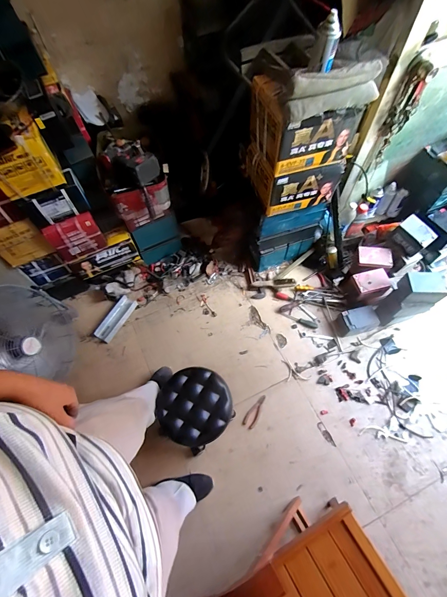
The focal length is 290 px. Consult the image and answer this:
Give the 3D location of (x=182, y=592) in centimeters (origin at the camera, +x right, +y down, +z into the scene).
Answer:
(-14.3, 101.3, 95.8)

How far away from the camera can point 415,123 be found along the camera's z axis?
3.862 ft

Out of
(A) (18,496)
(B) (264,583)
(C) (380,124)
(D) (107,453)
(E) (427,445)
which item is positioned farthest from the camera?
(E) (427,445)

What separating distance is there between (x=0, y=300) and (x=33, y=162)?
0.611m

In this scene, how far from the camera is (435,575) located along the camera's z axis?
994mm

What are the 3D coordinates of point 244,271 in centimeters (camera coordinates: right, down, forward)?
(11.4, -14.3, 157.2)

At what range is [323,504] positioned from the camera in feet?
3.574

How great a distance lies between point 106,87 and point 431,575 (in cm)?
229.6

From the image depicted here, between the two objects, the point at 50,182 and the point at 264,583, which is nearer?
the point at 264,583

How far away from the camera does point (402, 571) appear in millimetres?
1005

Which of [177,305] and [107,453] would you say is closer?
[107,453]

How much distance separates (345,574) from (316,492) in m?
0.360

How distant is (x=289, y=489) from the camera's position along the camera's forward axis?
1127mm

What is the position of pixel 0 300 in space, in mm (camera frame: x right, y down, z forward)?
(-921, 10, 1176)

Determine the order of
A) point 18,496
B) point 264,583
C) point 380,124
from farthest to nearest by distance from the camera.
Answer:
point 380,124
point 264,583
point 18,496

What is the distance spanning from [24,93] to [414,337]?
1.773 m

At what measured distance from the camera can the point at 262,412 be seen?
1244mm

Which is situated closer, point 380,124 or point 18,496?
point 18,496

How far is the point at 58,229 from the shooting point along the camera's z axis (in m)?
1.119

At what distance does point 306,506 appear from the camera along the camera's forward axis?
1.090 m

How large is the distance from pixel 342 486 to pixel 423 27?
1.545 meters

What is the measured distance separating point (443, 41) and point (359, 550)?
4.983 feet

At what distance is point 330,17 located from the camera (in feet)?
2.520
